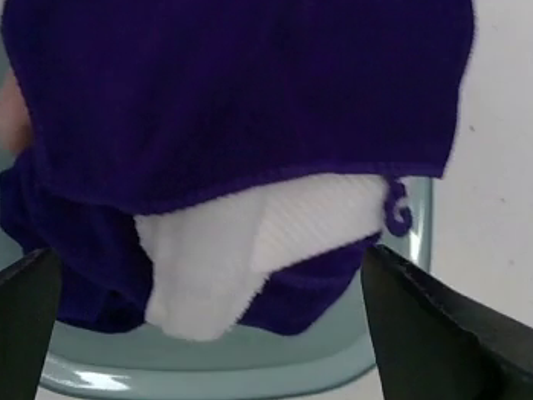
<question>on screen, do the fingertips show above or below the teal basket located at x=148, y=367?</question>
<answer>The fingertips appear above the teal basket located at x=148, y=367 in the photo.</answer>
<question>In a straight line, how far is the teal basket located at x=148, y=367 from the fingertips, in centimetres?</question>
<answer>I estimate 19 cm.</answer>
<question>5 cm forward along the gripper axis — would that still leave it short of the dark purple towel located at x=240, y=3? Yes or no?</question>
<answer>yes</answer>
